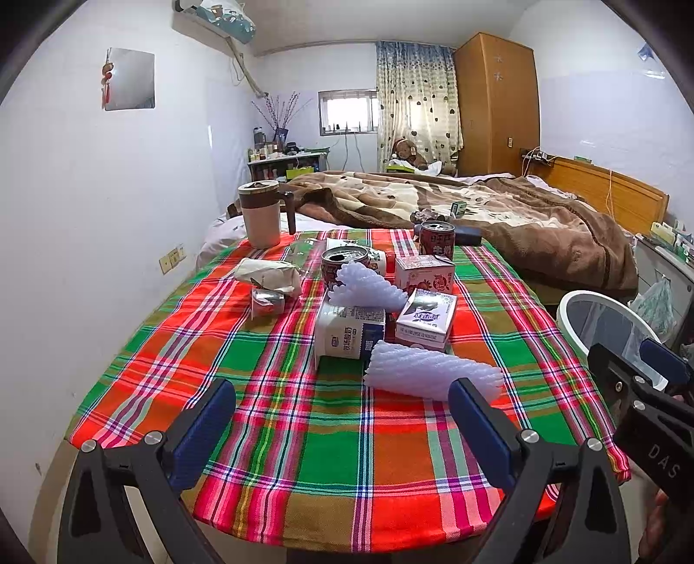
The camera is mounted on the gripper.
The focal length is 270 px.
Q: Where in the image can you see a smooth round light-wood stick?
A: No smooth round light-wood stick in view, so I can't say.
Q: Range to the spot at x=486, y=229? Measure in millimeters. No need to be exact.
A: I'd estimate 726 mm.
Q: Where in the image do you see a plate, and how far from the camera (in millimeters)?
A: I can't see the plate here.
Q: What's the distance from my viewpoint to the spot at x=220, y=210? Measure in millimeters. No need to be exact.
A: It's roughly 1801 mm from the lens.
